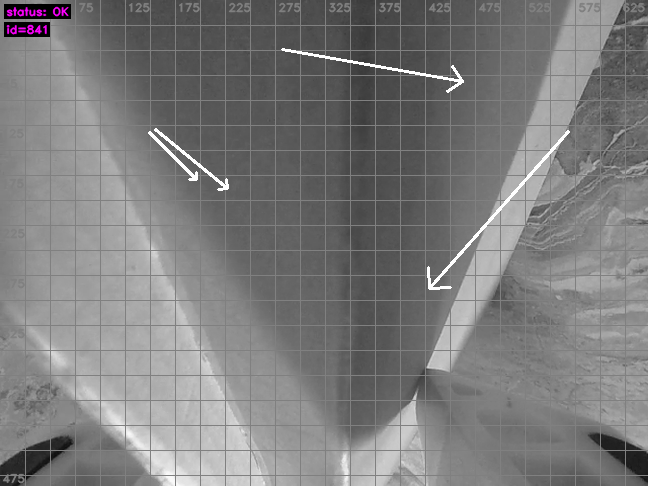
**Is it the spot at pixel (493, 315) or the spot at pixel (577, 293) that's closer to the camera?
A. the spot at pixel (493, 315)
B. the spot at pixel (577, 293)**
B.

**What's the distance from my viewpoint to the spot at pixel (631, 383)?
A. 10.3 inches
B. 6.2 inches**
B.

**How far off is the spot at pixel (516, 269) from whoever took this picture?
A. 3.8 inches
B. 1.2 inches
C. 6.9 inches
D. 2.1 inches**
C.

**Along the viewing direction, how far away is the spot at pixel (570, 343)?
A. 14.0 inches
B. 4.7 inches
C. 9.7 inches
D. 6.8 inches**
D.

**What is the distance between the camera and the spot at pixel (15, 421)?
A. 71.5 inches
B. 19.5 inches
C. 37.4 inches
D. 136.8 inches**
B.

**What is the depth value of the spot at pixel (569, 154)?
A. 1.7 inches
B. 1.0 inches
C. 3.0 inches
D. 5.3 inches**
D.

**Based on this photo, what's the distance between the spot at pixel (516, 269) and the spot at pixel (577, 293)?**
1.0 inches

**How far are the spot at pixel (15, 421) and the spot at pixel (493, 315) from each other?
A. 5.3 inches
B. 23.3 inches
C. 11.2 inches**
B.

